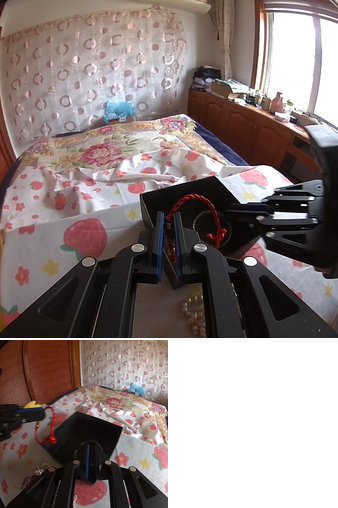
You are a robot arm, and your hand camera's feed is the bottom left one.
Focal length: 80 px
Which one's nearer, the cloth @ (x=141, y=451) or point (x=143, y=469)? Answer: point (x=143, y=469)
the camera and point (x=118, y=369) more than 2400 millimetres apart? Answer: no
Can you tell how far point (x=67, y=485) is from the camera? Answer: ~1.9 inches
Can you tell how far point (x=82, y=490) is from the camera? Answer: ~4.6 inches
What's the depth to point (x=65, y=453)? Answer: ~7.1 inches
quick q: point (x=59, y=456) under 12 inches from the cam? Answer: yes
